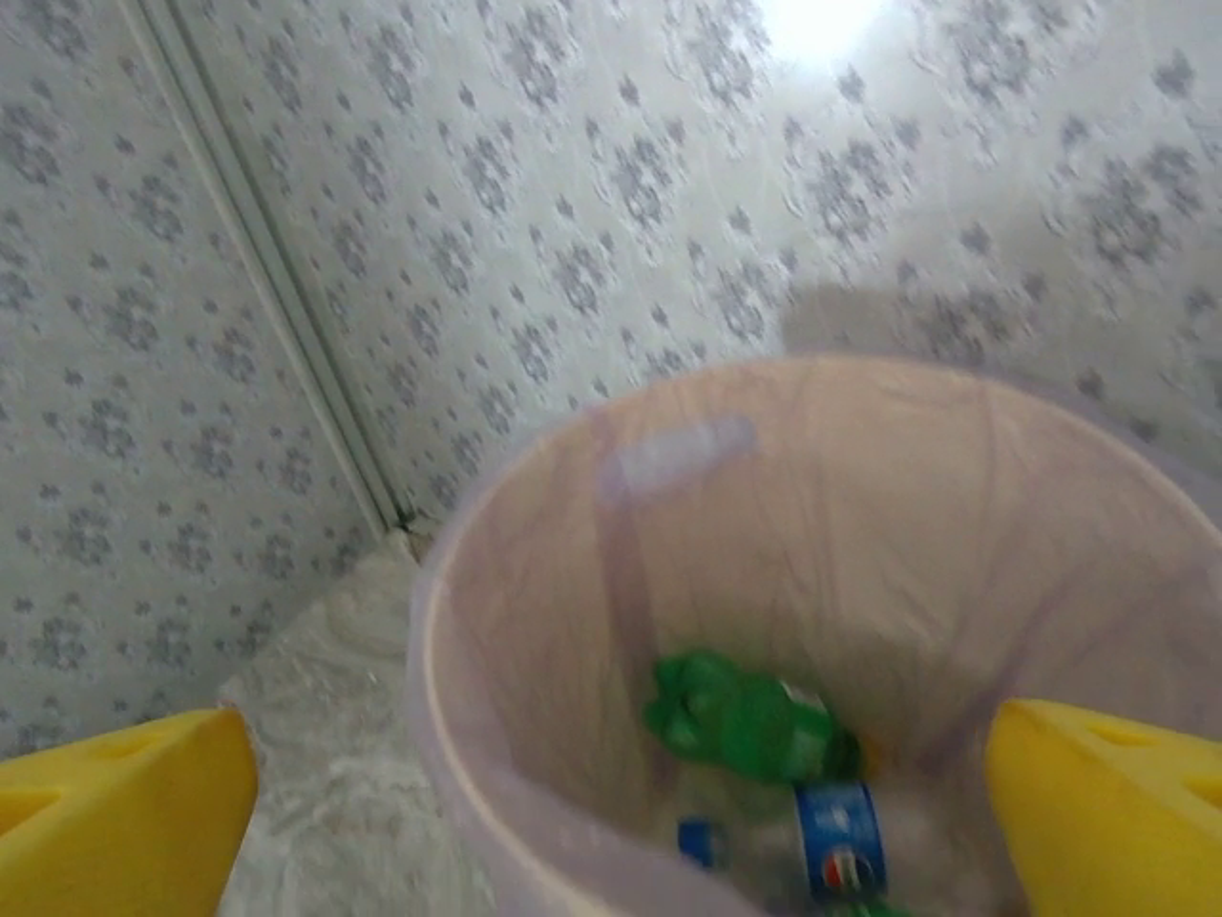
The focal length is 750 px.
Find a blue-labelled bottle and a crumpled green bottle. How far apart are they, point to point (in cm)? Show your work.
Blue-labelled bottle: pixel (835, 839), depth ≈ 38.9 cm
Crumpled green bottle: pixel (736, 711), depth ≈ 42.6 cm
Difference across the image ≈ 7.2 cm
Depth difference = 42.6 − 38.9 = 3.7 cm
Distance = √(difference across the image² + depth difference²) = √(7.2² + 3.7²) = 8.1 cm
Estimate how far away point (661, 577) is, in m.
0.395
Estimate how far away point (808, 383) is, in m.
0.353
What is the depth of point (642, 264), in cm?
44.3
